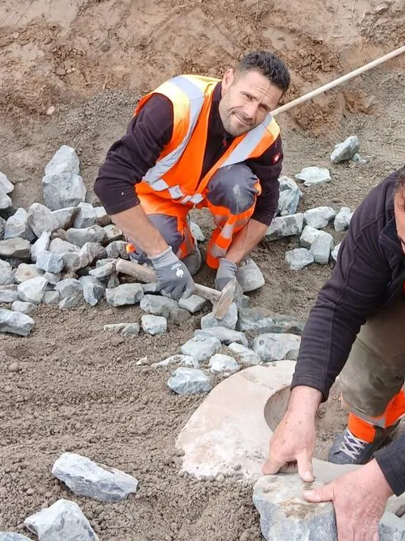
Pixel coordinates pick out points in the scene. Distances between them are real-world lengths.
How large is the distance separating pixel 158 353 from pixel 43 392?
20.0 inches

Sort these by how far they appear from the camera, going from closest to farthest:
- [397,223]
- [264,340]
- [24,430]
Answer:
[397,223], [24,430], [264,340]

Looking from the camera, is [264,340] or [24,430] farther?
[264,340]

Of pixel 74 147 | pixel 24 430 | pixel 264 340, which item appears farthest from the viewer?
pixel 74 147

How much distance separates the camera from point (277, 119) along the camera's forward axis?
16.6 feet

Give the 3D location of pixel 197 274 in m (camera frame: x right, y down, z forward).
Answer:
(-0.02, 0.01, 4.32)

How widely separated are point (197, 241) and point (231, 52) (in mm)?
1161

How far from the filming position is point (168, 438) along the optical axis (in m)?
2.94

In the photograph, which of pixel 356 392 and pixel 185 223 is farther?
pixel 185 223

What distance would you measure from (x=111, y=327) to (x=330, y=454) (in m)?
0.99

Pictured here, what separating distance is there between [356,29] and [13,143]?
6.17ft

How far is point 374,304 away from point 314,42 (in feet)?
8.75

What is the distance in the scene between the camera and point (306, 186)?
15.5 feet

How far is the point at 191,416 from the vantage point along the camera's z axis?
118 inches

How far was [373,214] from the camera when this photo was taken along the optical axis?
2529 mm

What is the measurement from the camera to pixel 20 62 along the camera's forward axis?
5072 millimetres

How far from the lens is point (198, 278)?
4.31 meters

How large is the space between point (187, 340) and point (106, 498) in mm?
1207

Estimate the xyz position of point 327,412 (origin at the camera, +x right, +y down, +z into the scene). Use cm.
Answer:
(45, 50, 354)

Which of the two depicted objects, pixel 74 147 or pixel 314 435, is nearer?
pixel 314 435

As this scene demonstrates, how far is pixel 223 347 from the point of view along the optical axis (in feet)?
11.9

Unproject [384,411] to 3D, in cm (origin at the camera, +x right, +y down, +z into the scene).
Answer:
(59, 45, 319)

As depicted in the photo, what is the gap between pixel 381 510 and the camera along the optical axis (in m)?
2.38
